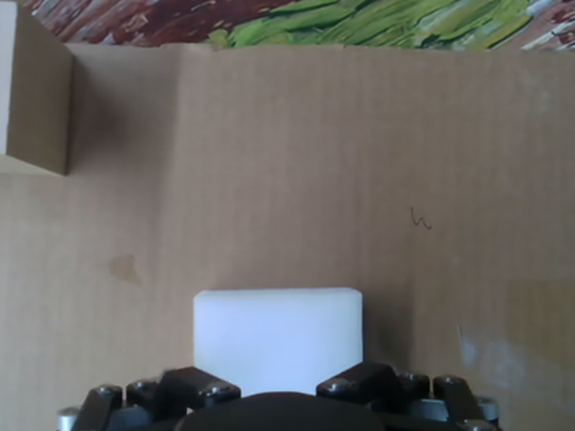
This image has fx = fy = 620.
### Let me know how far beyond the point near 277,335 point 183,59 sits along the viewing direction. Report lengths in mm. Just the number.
41

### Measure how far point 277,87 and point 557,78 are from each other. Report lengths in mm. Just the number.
131

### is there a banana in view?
no, there's no banana in view.

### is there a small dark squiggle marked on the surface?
yes, there's a small dark squiggle on it.

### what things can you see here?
white block, cardboard sheet, brown box, colorful patterned surface

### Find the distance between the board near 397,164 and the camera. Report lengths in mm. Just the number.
286

